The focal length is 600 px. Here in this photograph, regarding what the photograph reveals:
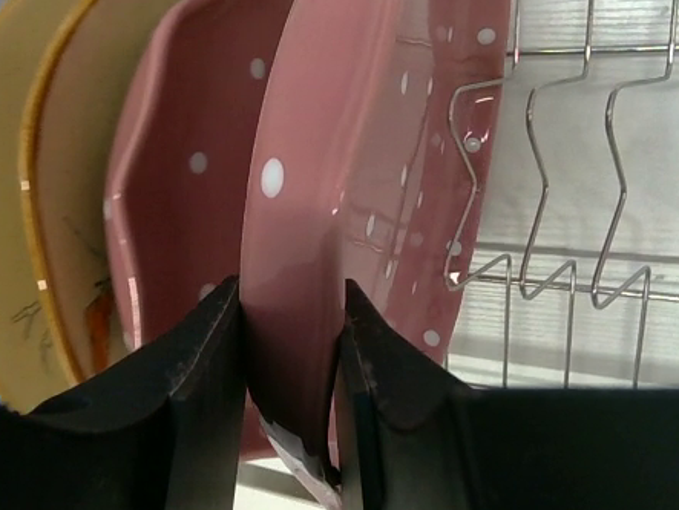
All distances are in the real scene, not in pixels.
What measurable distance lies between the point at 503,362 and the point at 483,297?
0.125 feet

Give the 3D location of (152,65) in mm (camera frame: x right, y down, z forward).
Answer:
(-49, -50, 154)

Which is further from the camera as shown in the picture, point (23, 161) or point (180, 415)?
point (23, 161)

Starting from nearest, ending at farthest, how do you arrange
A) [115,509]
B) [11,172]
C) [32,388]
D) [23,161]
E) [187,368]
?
[115,509] → [187,368] → [23,161] → [11,172] → [32,388]

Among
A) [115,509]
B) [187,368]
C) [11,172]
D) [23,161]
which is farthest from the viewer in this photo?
[11,172]

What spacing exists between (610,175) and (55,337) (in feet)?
0.815

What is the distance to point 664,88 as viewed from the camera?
26.8 centimetres

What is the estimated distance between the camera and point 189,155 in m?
0.165

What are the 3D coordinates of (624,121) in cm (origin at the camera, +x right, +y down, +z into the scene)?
(13.2, -6.2, 27.8)

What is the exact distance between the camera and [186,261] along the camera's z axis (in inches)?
6.71

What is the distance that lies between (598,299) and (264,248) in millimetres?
247

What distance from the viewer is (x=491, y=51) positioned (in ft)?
0.750

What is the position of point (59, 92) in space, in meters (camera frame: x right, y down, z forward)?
(-0.075, -0.043, 0.154)

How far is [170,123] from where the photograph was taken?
0.159m

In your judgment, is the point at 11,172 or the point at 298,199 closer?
the point at 298,199

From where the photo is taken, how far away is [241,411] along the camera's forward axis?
0.131m

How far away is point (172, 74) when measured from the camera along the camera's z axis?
15.7cm

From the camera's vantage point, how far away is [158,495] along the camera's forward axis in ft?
0.210

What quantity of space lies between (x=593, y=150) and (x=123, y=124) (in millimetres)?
220

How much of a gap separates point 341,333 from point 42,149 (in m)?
0.100

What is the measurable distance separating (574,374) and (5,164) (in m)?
0.282

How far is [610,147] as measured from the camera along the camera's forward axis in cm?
28.3

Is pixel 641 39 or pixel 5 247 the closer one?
pixel 5 247
